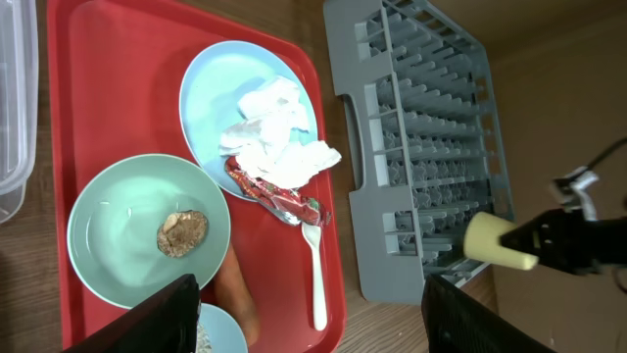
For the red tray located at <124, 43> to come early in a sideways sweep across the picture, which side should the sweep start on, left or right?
left
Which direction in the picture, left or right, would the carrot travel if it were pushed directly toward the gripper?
right
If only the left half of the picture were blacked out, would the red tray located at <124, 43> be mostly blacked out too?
yes
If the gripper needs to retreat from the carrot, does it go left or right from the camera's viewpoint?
right
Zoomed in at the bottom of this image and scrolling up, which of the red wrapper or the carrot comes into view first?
the carrot
